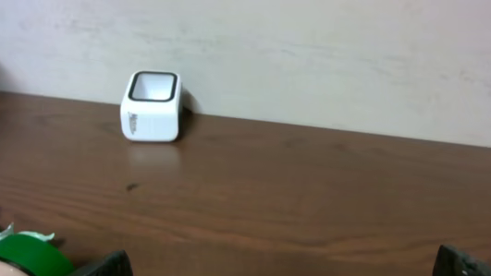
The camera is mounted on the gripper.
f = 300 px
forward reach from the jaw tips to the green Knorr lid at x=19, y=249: 10 cm
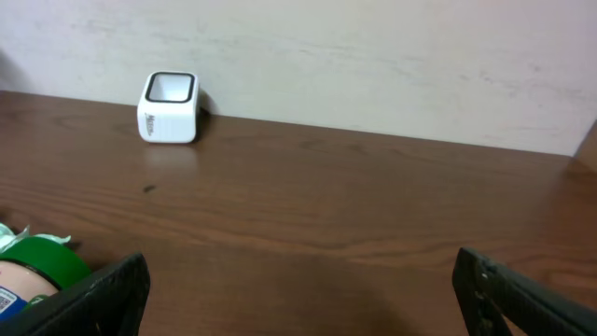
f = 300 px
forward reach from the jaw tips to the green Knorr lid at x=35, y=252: 10 cm
